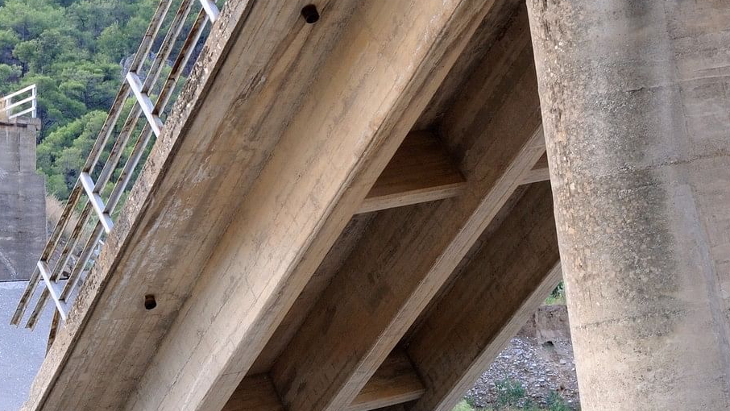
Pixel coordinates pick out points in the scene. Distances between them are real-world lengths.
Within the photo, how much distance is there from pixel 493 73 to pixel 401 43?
1.07 meters

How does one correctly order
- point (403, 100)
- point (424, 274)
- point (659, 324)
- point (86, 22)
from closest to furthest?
point (659, 324)
point (403, 100)
point (424, 274)
point (86, 22)

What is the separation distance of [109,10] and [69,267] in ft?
143

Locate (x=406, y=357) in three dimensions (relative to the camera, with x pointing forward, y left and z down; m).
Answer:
(9.06, -0.32, 1.19)

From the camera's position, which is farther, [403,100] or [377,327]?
[377,327]

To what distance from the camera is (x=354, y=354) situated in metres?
7.84

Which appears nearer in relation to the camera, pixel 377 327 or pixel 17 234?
pixel 377 327

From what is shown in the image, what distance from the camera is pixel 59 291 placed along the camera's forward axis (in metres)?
7.16

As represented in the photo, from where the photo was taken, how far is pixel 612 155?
4.30 metres

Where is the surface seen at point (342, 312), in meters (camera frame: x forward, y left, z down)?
(7.95, 0.16, 0.74)

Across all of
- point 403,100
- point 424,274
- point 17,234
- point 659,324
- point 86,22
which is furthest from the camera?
point 86,22

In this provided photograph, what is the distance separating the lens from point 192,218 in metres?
6.70

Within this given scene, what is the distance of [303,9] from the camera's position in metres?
5.95

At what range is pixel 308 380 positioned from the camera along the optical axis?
8217 mm

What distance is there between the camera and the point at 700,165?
171 inches

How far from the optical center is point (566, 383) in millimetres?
23296

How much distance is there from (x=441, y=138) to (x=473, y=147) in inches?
10.3

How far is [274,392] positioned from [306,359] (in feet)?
1.62

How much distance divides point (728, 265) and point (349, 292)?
12.8 ft

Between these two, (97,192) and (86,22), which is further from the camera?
(86,22)

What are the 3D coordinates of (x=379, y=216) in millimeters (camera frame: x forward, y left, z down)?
(7575, -89, 73)

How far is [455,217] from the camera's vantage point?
7193 millimetres

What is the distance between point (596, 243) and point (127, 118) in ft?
11.1
